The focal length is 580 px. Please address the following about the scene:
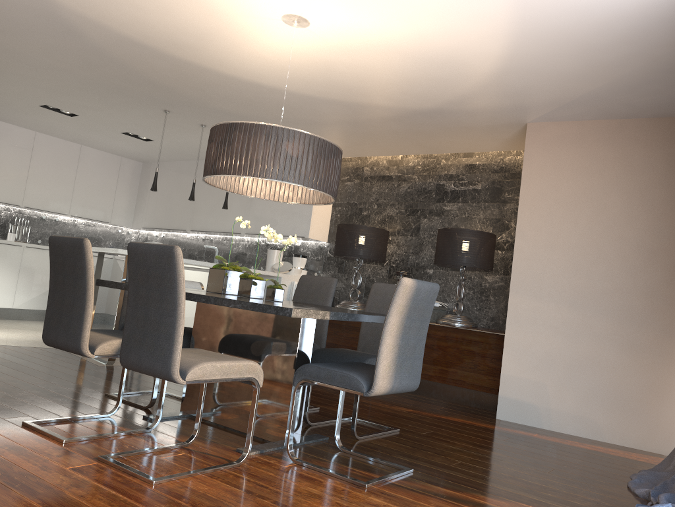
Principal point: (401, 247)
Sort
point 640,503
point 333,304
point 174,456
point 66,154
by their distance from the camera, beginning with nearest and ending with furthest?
1. point 174,456
2. point 640,503
3. point 333,304
4. point 66,154

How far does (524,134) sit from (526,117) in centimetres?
47

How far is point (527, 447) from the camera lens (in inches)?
151

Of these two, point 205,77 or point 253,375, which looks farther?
point 205,77

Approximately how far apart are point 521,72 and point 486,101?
2.12 ft

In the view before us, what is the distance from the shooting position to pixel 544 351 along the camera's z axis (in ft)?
15.2

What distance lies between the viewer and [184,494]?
227 cm

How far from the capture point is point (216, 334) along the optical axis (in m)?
3.50

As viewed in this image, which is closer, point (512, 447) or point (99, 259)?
point (512, 447)

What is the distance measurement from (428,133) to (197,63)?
219cm

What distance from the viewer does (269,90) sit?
4987 mm

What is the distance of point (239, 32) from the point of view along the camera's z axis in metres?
3.89

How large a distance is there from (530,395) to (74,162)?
23.3 feet

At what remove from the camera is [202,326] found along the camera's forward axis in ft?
11.7

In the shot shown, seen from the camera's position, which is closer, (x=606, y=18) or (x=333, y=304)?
(x=606, y=18)

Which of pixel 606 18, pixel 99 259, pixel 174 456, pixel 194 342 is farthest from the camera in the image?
pixel 99 259

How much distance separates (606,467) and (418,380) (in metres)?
1.49

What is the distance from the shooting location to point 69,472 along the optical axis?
2.35 m

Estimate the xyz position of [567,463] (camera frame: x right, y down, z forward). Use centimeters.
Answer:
(101, 132, 355)

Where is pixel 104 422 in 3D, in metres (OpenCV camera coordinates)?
(-1.62, 0.95, 3.17)

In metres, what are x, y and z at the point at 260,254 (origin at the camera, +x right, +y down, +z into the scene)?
(-1.91, 0.09, 7.85)

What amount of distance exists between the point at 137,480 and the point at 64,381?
2.18 metres

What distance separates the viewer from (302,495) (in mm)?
2421
